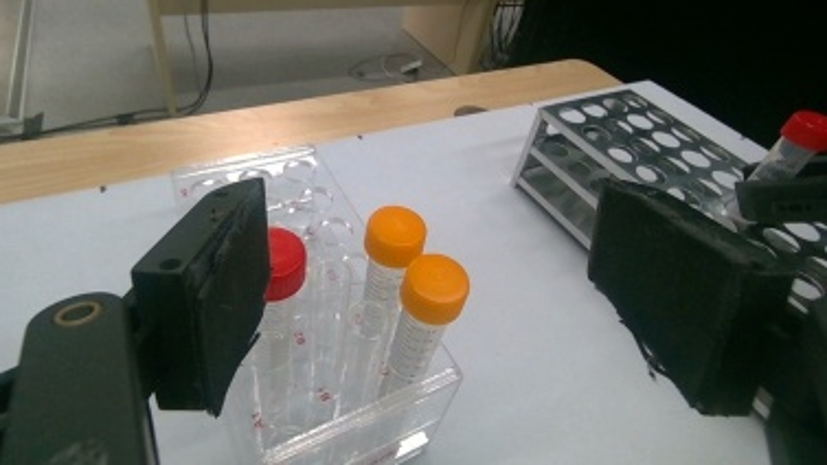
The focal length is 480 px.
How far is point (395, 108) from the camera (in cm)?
49.3
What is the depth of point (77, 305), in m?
0.064
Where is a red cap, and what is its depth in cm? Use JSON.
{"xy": [812, 130], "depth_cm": 22.9}
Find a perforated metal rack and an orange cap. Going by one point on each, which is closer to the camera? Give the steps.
Perforated metal rack: pixel (606, 134), depth ≈ 32.6 cm
Orange cap: pixel (435, 286), depth ≈ 14.7 cm
Compare the depths: 14.7 < 32.6
Answer: orange cap
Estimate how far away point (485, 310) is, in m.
0.293
